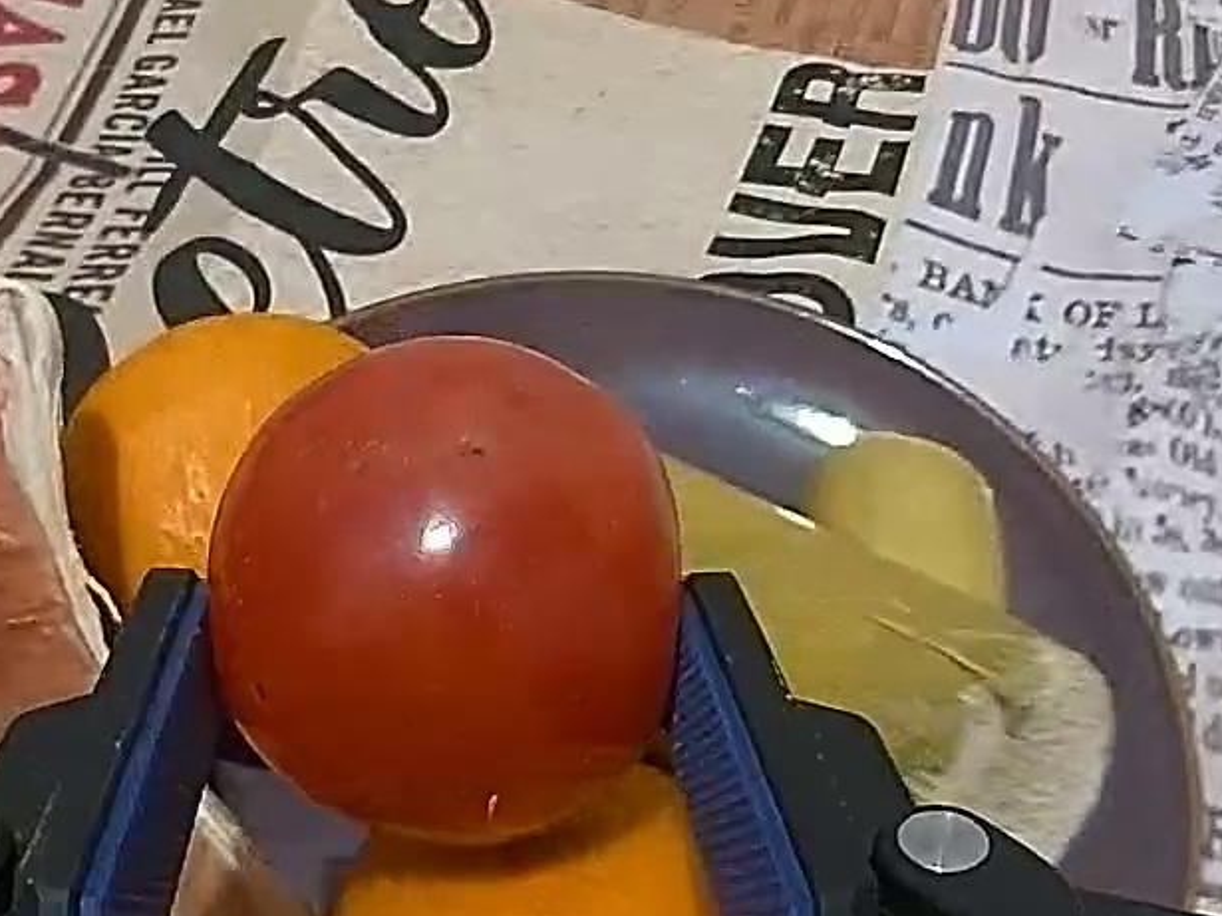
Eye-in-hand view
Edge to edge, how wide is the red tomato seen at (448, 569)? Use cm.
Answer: Best guess: 4.3 cm.
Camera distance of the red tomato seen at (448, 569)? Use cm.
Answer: Estimated at 10.1 cm.
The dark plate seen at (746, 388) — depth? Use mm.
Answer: 232 mm, roughly.
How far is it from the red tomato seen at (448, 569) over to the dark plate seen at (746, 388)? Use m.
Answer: 0.144 m
